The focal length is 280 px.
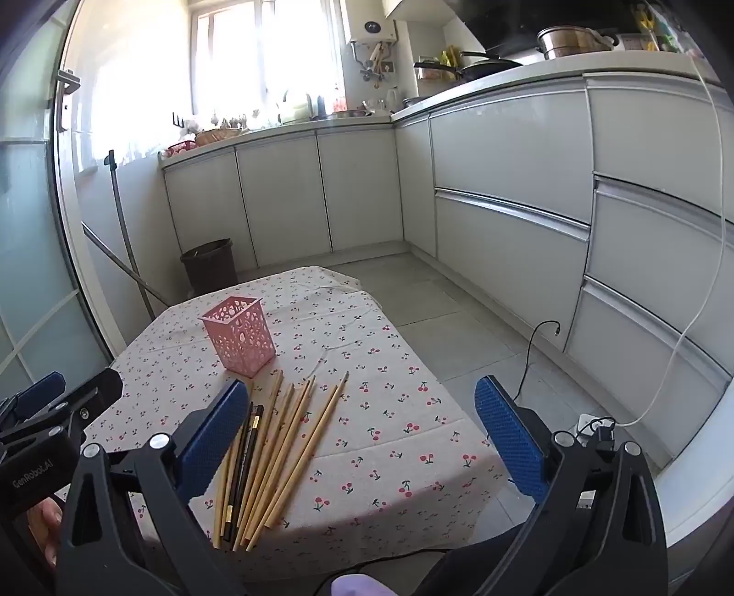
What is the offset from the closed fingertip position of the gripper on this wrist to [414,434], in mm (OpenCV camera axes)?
(55, 106, 152)

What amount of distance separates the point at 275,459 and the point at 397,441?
135mm

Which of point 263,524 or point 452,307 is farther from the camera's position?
point 452,307

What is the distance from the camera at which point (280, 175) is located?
1227 millimetres

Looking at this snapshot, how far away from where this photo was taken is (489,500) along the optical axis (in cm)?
27.6

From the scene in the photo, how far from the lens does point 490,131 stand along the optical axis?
24.99 inches

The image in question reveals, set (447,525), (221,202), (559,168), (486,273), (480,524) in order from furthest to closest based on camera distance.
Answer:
(221,202)
(486,273)
(559,168)
(480,524)
(447,525)

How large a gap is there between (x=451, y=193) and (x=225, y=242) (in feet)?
3.37

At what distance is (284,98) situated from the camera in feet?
4.27

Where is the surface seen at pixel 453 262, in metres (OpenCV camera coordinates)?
(0.361, -0.161, 1.072)

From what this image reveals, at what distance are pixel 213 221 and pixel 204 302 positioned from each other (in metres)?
0.78

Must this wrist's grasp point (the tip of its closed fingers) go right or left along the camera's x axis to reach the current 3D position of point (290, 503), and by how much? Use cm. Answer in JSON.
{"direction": "left", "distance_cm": 7.0}

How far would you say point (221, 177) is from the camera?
1.15m

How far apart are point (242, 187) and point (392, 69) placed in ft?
4.49

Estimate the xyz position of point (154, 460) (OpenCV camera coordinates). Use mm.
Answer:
(-56, 43, 52)

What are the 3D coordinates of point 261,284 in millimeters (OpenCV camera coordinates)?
(-261, -51, 705)

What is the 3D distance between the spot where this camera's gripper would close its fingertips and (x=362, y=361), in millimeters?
280

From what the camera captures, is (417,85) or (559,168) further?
(417,85)

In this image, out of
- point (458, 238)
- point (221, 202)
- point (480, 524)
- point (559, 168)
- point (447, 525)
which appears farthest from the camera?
point (221, 202)

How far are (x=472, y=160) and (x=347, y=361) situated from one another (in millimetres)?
747

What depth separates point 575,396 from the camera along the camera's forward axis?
54.2 centimetres

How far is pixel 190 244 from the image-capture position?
1.24 metres

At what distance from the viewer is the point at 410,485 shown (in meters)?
0.23

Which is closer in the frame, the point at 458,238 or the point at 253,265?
the point at 458,238

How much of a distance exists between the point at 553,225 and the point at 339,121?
1.09 meters

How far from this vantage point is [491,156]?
672 millimetres

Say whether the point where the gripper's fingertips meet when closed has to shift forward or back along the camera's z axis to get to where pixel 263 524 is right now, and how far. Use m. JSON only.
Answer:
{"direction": "forward", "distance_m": 0.060}
